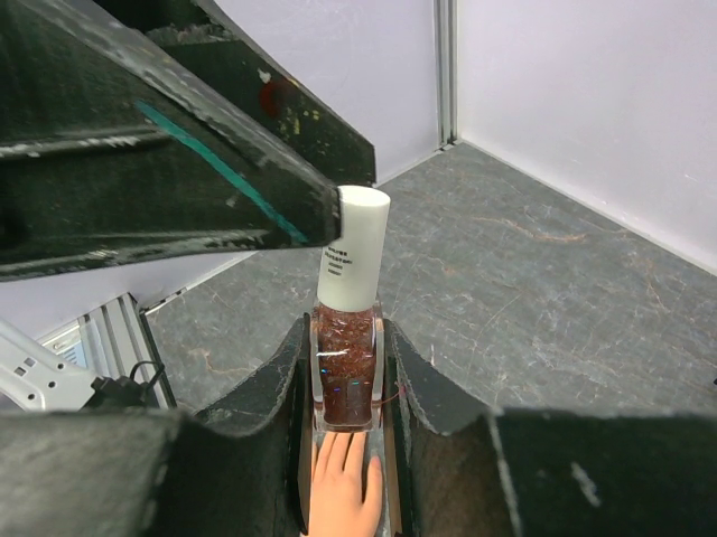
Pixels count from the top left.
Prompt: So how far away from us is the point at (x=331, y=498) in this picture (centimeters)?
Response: 45.2

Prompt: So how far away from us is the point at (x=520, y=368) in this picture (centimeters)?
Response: 55.1

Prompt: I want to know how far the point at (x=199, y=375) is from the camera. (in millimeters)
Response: 627

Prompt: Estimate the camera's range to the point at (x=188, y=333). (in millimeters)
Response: 684

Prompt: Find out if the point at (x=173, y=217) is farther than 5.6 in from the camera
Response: no

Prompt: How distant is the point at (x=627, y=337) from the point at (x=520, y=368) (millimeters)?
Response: 145

